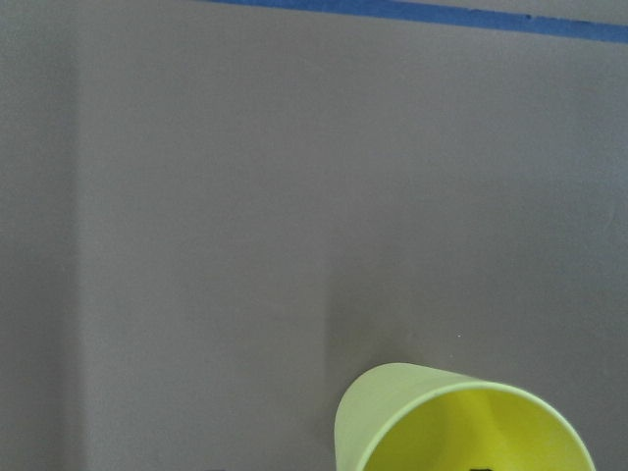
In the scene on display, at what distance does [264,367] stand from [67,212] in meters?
0.111

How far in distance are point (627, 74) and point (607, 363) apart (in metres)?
0.149

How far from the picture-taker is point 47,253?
198 mm

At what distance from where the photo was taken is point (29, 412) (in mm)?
192

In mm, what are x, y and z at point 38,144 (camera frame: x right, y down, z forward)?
(-122, -41, 201)

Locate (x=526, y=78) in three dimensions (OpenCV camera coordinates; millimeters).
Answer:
(106, -80, 229)

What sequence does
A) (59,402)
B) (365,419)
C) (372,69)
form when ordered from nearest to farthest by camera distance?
(365,419) < (59,402) < (372,69)

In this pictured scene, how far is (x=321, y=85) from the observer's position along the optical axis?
8.55 inches

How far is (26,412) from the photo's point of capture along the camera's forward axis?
19.2cm

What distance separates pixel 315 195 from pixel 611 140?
0.509ft

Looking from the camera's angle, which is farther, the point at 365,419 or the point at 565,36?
the point at 565,36

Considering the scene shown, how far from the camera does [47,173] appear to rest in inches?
7.89

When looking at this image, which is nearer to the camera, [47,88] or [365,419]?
[365,419]

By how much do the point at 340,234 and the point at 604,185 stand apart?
138mm

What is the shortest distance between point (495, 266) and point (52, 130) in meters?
0.213

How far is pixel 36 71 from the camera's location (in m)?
0.203

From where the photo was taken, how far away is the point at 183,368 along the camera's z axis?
201mm

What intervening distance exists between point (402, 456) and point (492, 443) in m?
0.039

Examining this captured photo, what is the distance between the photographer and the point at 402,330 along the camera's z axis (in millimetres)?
212

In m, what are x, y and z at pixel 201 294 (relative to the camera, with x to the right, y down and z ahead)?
(-0.050, 0.025, 0.204)

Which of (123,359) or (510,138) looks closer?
(123,359)

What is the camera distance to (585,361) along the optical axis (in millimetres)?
221

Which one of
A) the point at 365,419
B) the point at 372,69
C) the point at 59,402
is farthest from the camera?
the point at 372,69
